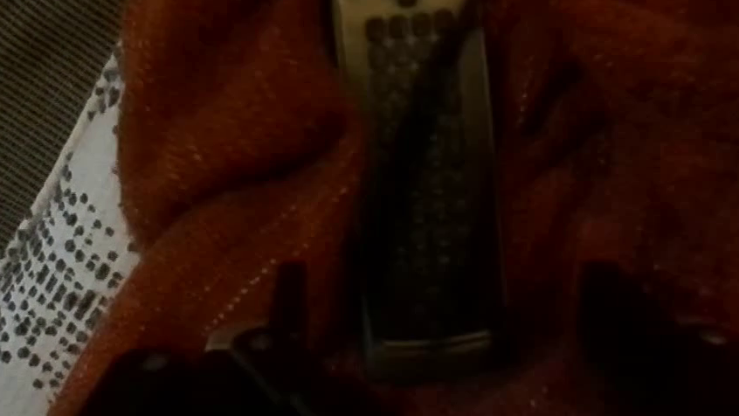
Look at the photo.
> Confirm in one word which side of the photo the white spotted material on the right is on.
Left
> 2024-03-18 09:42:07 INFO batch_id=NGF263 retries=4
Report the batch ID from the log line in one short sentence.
The batch ID is NGF263.
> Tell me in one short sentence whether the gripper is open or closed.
The gripper is open.
> For this image, determine the depth of point [218, 24]. [mm] Leave out the unit.
194
> I want to know how far the dark remote at [416, 128] is from the camera. [mm] Leave out the unit.
196
> Distance of the dark remote at [416, 128] relative to point [667, 245] in mm? Leave out the unit.
77
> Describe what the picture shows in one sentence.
A dark remote control with rows of buttons lies on a fuzzy reddish-orange fabric, with a white spotted material and a ribbed surface to the left and dark gripper fingers at the bottom.
